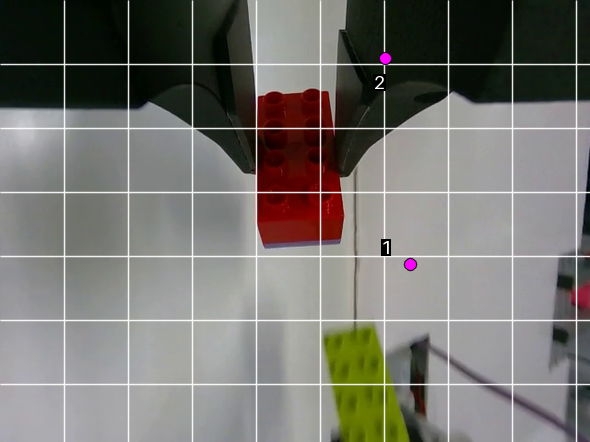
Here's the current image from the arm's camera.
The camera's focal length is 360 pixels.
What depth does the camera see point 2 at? The z-distance from the camera to point 2 is 2.5 inches.
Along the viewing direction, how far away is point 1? The distance between the camera and point 1 comes out to 17.7 inches.
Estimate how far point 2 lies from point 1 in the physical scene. Between point 1 and point 2, the distance is 16.5 inches.
